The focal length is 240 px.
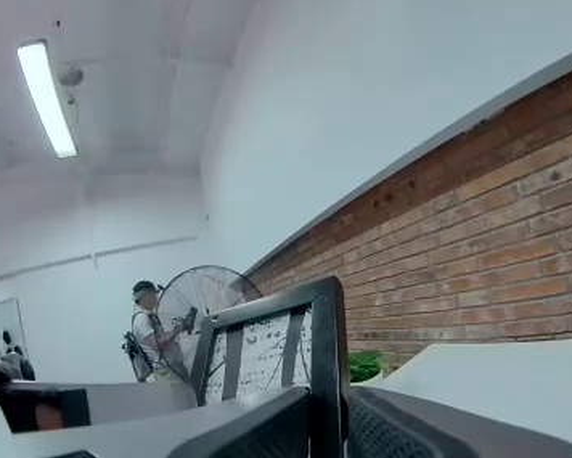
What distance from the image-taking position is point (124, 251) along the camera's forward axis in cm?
275.1

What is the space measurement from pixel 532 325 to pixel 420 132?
0.675 meters

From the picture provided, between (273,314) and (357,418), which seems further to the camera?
(273,314)

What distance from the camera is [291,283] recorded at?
68.94 inches

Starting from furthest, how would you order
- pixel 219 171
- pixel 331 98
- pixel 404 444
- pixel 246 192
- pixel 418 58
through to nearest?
pixel 219 171 → pixel 246 192 → pixel 331 98 → pixel 418 58 → pixel 404 444

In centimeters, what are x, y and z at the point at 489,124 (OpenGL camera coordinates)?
(58.1, 34.1, -56.6)

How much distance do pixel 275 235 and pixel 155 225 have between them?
213.9 cm

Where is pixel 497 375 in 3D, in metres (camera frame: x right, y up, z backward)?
(0.515, -0.346, -0.392)

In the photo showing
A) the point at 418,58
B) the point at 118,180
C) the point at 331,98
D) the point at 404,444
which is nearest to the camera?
the point at 404,444

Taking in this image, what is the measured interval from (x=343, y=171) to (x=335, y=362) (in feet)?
3.070

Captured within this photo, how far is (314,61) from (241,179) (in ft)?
3.682

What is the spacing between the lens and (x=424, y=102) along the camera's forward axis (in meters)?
0.622

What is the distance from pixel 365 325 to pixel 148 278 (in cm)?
262.0

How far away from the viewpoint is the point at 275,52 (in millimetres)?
1336

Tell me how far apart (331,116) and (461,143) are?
52.3cm

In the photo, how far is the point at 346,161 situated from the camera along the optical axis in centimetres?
94.1

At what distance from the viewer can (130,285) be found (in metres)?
2.644

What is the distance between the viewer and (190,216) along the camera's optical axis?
3211mm

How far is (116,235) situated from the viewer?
109.53 inches

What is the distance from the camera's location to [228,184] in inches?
91.12

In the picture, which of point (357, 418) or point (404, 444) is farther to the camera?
point (357, 418)

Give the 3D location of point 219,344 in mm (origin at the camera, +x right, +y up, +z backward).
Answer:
(-46, -74, -147)

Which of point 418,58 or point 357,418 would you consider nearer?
point 357,418
